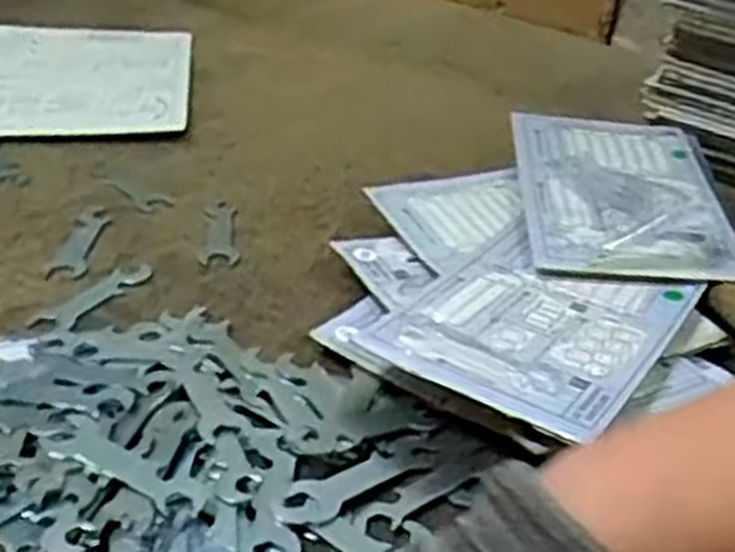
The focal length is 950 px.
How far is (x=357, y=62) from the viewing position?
1.036 m

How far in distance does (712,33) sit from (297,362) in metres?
0.475

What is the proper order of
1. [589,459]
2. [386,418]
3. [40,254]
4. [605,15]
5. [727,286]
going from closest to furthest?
[589,459], [386,418], [727,286], [40,254], [605,15]

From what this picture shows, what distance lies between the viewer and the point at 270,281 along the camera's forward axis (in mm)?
672

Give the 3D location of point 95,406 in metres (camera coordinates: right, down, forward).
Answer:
(-0.150, 0.072, 0.529)

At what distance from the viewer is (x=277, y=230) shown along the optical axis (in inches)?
28.77

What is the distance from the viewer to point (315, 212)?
0.755 m

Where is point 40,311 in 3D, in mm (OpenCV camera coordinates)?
(-212, 23, 626)

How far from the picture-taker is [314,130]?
904mm

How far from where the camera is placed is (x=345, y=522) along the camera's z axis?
477 mm

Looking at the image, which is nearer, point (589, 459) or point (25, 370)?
point (589, 459)

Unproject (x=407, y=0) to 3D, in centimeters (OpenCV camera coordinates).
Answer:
(5.2, -35.9, 125.4)

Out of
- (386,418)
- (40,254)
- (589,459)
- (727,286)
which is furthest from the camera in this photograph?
(40,254)

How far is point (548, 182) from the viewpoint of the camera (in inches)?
28.69

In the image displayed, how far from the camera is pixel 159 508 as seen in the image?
1.520ft

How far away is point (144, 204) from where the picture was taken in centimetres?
75.7

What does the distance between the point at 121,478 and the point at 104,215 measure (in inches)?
11.79

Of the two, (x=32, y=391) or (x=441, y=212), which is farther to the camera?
(x=441, y=212)

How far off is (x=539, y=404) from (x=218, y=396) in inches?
7.27

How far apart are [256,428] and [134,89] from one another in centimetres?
49.4

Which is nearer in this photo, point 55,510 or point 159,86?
point 55,510

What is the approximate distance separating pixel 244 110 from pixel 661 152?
1.283ft

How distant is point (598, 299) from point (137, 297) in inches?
12.11
